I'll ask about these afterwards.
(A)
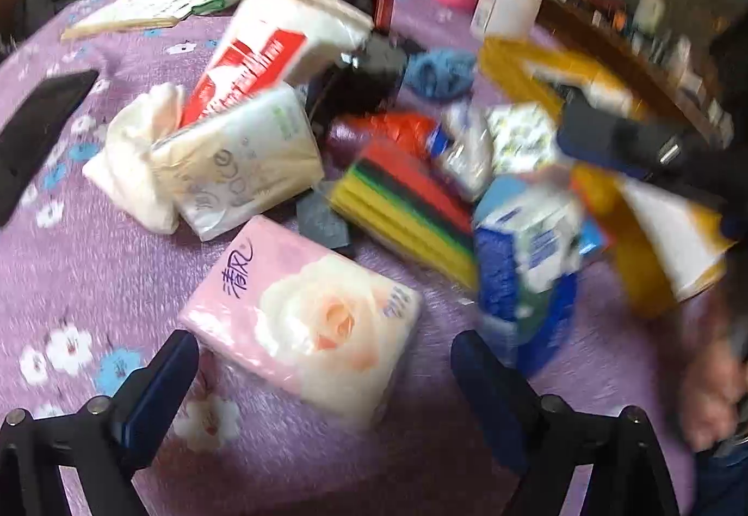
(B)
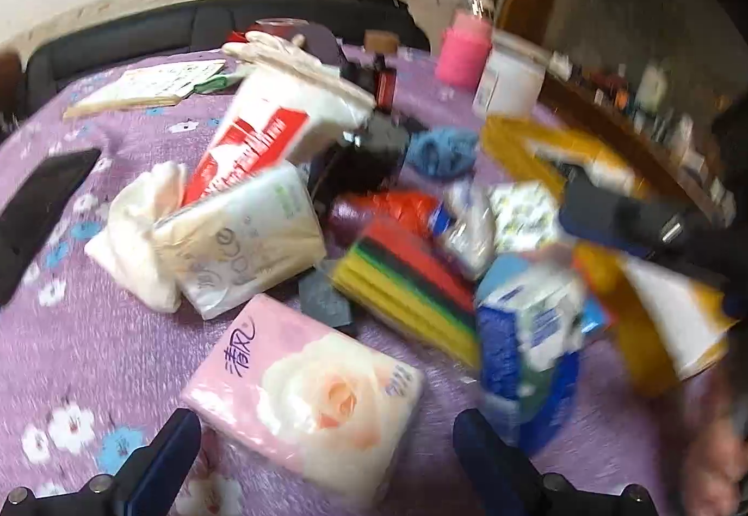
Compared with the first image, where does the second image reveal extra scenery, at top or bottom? top
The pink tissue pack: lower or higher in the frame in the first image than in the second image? higher
